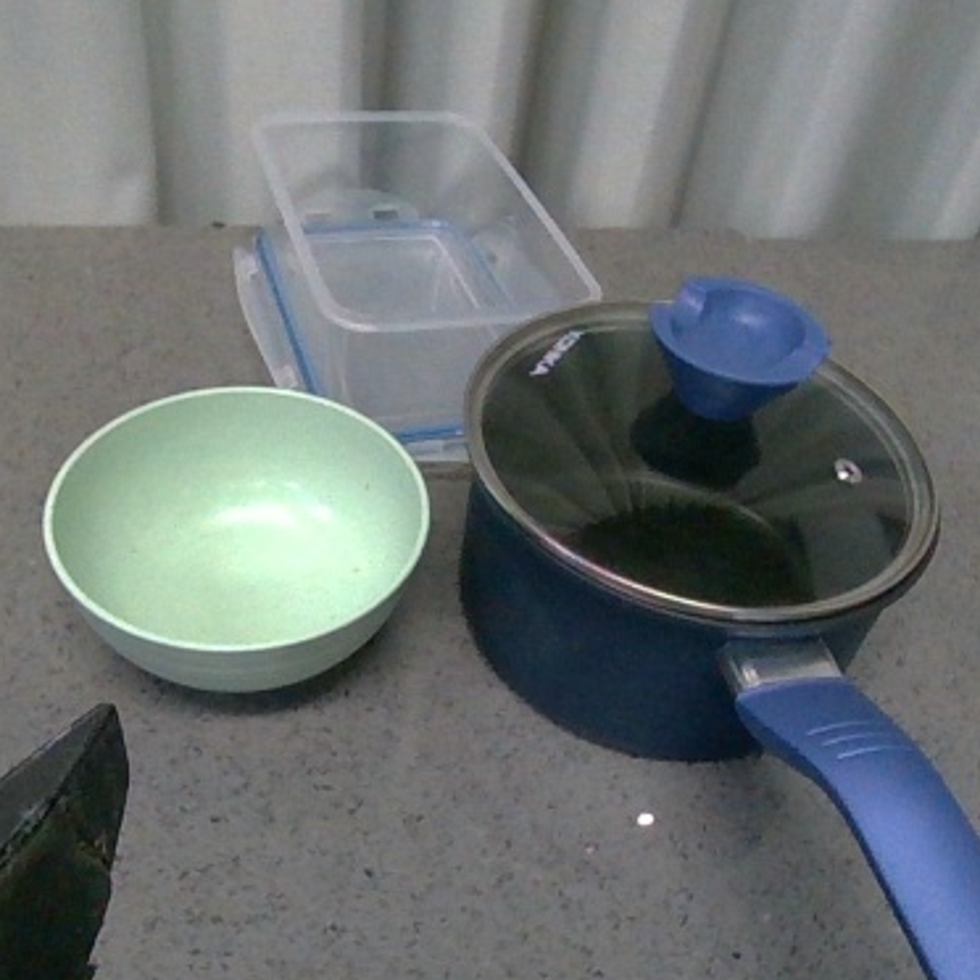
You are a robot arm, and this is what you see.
How far is the green bowl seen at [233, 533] displaced sideways from the gripper fingers (cm)? -> left 9.9
Distance the end effector must still advance to come level with the green bowl (cm)? -> 28.4
